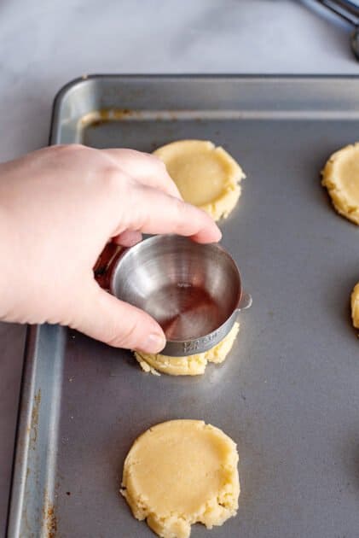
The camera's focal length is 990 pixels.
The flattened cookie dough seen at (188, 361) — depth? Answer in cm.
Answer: Approx. 54cm.
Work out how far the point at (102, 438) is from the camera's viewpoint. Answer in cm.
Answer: Approx. 53cm.
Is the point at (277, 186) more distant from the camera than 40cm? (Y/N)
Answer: Y.
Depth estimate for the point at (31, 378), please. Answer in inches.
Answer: Approx. 21in.
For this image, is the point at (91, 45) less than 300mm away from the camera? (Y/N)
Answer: N.
